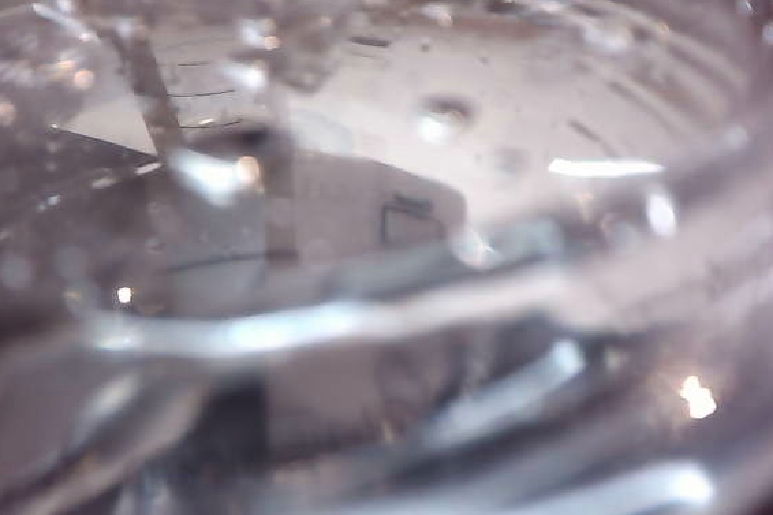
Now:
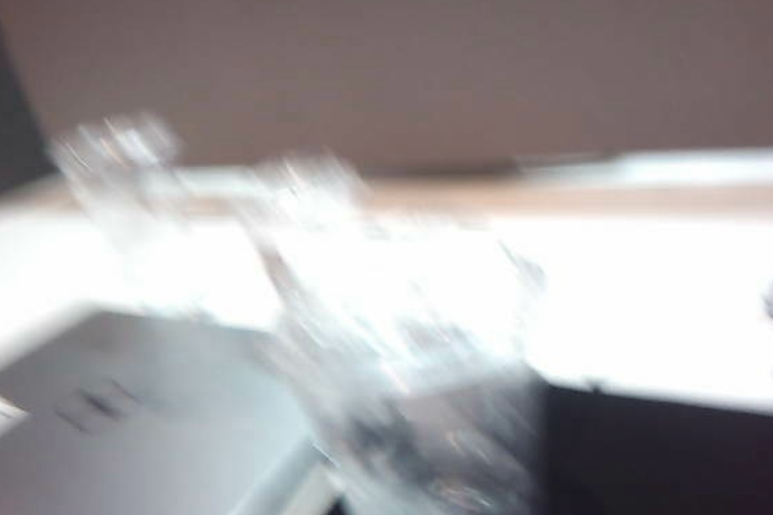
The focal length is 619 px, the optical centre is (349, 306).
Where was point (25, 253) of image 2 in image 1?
out of view
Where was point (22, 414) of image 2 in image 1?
out of view
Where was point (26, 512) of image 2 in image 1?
out of view
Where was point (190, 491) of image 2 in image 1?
out of view
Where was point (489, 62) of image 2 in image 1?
out of view
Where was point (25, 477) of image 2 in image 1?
out of view
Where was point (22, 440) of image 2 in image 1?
out of view
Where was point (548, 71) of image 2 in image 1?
out of view
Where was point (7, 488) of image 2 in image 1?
out of view
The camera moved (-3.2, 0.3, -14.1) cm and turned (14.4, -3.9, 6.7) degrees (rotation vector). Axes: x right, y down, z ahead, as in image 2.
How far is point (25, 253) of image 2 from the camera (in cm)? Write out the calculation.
In image 1: out of view, so can't triangulate
Depth by eye ≈ 84.8 cm
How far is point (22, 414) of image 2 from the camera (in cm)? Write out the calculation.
In image 1: out of view, so can't triangulate
Depth by eye ≈ 41.4 cm
